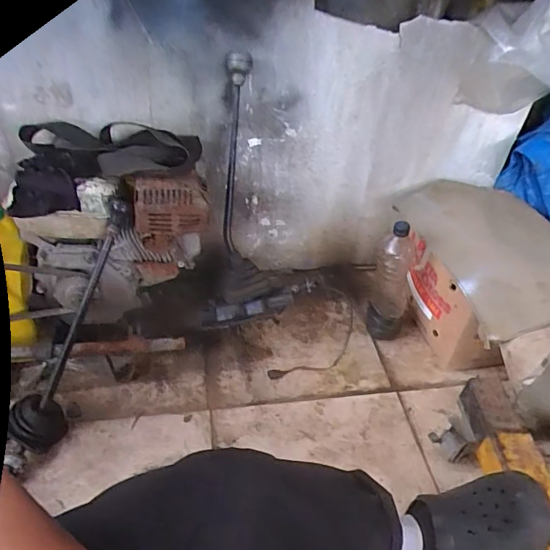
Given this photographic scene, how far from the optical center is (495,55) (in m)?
0.899

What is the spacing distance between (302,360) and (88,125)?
67.7cm

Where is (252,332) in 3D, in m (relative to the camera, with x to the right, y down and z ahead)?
(-0.054, 0.137, 1.137)

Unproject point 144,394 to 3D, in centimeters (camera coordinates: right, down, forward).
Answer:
(-27.1, 24.8, 99.7)

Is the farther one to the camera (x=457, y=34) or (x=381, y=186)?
(x=381, y=186)

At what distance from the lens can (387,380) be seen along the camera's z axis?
1.062 metres

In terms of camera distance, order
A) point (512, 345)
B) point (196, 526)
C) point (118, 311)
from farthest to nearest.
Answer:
1. point (118, 311)
2. point (512, 345)
3. point (196, 526)

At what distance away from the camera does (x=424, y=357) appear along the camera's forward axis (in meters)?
1.114

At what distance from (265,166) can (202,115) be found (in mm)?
183

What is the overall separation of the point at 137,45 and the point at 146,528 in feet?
2.720

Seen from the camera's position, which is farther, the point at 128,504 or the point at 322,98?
the point at 322,98

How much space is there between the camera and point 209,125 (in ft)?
3.414

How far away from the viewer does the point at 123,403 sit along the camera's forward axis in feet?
3.219

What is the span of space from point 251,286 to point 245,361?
0.567 ft

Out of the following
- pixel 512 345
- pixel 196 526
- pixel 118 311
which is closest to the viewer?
pixel 196 526

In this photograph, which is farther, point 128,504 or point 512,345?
point 512,345

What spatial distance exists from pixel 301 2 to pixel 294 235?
0.536 meters

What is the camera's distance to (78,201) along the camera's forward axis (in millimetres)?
850

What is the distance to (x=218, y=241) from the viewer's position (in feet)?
3.687

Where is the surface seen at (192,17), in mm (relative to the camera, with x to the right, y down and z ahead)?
(-148, -461, 860)

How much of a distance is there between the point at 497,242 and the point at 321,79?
1.629ft

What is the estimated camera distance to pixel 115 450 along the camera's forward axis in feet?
2.942

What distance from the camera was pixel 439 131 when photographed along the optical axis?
1119mm
